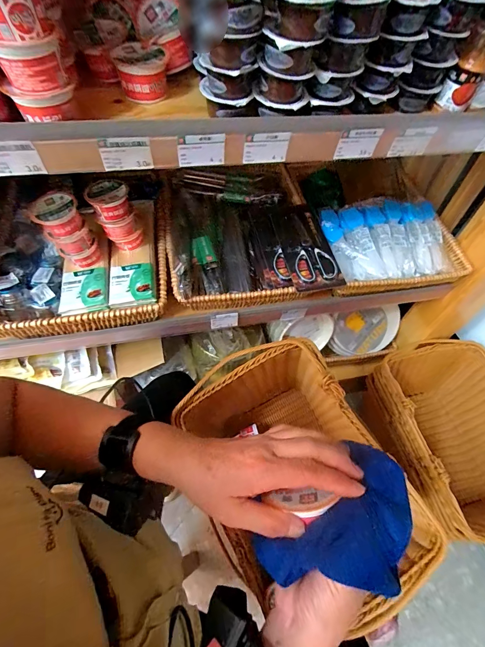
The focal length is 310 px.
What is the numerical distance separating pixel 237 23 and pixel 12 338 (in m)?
0.650

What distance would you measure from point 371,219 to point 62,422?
2.504 ft

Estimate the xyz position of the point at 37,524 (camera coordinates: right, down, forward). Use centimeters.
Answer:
(-13.6, 13.3, 20.7)

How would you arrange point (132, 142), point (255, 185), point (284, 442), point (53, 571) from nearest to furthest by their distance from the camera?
1. point (53, 571)
2. point (284, 442)
3. point (132, 142)
4. point (255, 185)

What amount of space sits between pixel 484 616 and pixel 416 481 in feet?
1.516

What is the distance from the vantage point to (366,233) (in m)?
0.741

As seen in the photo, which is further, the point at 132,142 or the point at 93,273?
the point at 93,273

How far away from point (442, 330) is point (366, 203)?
454mm

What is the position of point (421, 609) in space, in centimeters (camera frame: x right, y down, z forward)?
(49.3, 78.8, 86.3)

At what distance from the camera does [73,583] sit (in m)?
0.206

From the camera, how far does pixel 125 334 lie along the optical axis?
0.688m

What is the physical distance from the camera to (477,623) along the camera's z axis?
860 millimetres

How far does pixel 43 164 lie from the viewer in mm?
379

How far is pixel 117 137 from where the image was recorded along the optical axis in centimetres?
37.3

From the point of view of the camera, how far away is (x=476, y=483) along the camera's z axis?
3.164ft

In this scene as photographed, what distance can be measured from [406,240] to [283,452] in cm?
67.7

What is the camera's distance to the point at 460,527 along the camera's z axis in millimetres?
683

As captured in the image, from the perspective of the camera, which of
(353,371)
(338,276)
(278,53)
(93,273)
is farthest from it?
(353,371)

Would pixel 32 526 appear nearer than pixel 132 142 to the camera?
Yes

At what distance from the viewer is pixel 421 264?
735 mm

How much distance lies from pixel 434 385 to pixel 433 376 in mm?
44

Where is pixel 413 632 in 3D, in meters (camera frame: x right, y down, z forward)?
(0.455, 0.821, 0.832)

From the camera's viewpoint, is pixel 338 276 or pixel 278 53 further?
pixel 338 276
